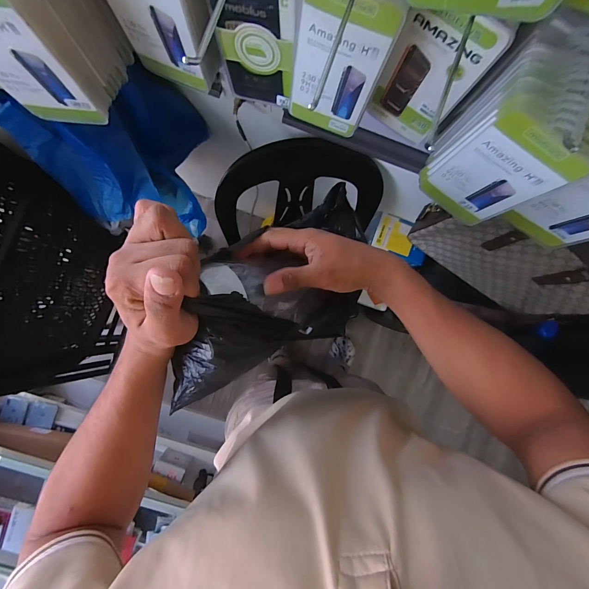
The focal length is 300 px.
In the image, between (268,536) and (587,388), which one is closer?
(268,536)

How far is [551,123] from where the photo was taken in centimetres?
24.2

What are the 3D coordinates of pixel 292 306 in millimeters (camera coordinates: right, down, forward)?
(-2, 13, 342)

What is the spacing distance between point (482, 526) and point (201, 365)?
23.4 cm

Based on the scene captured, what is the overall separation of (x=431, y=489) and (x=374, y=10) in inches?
14.55

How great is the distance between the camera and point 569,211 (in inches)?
13.58

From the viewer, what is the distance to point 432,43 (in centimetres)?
27.9

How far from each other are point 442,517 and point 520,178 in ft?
0.999

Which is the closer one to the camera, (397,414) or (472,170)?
(472,170)

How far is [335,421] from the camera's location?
0.324 meters

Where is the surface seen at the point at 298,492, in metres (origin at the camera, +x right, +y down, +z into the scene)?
(0.003, 0.147, 0.223)

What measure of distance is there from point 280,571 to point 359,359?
4.250ft

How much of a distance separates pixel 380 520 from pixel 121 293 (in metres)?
0.225

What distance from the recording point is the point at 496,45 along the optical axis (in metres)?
0.254

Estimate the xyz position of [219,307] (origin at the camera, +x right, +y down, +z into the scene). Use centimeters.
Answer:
(-6.1, 1.0, 24.3)

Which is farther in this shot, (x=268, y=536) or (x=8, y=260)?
(x=8, y=260)

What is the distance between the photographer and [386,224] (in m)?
0.854

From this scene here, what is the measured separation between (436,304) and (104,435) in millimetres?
348

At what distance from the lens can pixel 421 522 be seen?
0.185m

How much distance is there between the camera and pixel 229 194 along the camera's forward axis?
0.660 meters

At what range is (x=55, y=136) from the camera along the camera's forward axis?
1.624ft

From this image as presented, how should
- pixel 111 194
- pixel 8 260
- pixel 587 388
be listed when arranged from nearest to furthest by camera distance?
pixel 111 194 → pixel 8 260 → pixel 587 388

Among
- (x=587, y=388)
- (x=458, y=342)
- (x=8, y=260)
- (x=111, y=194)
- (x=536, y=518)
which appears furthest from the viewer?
(x=587, y=388)
